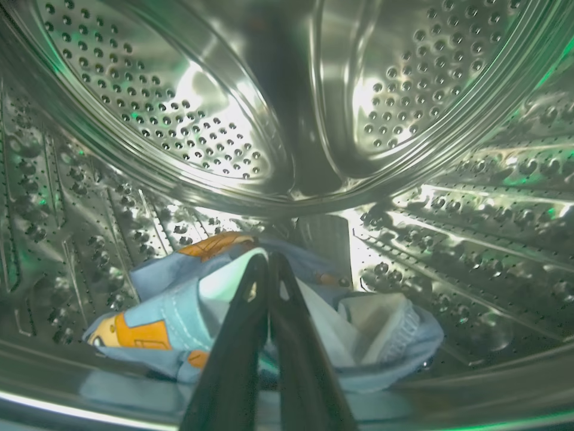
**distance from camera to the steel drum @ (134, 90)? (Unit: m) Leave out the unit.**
0.303

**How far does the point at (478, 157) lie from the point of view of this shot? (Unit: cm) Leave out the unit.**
27.3

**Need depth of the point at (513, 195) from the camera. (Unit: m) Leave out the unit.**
0.231

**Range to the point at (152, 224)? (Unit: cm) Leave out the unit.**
31.6

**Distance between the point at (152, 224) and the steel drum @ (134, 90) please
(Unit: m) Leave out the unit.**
0.148

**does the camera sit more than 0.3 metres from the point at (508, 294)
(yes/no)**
No

